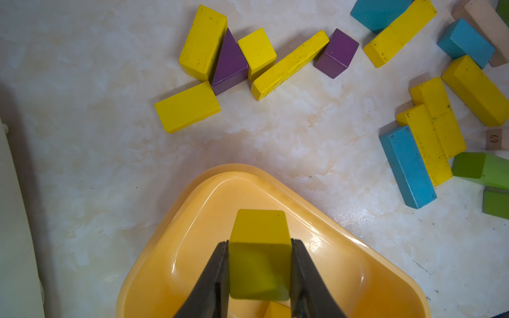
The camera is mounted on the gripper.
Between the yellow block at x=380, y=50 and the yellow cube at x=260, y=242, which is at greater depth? the yellow block
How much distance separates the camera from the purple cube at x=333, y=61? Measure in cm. 18.8 cm
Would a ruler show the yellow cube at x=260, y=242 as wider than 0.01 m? yes
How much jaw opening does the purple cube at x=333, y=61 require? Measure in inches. 1.2 in
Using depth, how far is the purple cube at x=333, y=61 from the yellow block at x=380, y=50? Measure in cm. 6.7 cm
